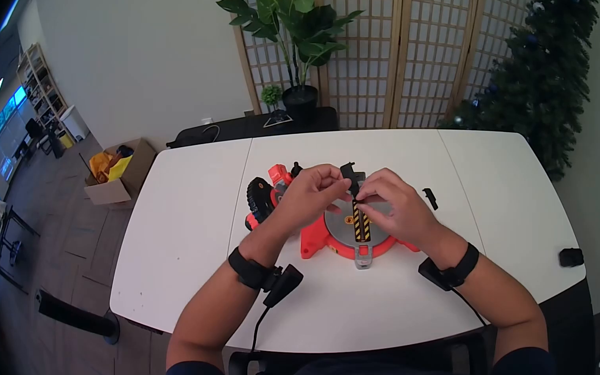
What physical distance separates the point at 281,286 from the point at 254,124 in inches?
44.41

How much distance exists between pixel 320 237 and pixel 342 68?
0.985 metres

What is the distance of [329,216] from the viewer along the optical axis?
50.2 cm

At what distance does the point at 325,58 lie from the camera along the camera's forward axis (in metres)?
1.033

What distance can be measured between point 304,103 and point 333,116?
0.184 meters

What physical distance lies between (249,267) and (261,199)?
18.7 cm

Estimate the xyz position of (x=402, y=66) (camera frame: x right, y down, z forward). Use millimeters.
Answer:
(508, -633, 1058)

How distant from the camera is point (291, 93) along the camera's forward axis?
114.7cm

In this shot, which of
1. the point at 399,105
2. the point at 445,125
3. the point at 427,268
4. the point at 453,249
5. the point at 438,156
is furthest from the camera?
the point at 399,105

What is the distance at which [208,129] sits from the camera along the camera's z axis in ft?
4.543

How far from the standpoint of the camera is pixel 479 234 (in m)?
0.452

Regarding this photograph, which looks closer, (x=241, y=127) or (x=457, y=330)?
(x=457, y=330)

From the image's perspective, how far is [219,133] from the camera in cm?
130.7

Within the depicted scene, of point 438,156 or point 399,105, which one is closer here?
point 438,156

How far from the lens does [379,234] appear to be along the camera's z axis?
0.462 m

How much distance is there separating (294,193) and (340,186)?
6.4 centimetres

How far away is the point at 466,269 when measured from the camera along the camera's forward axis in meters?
0.274

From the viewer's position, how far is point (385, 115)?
131.4cm

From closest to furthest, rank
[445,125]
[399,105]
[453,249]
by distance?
[453,249]
[445,125]
[399,105]

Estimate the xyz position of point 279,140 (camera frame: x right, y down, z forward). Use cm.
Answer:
(-6.7, -15.0, 76.7)

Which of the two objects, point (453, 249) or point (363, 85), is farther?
point (363, 85)

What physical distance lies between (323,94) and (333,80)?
10.5 cm

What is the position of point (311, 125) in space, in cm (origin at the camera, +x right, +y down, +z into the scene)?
(5.6, -32.2, 123.5)
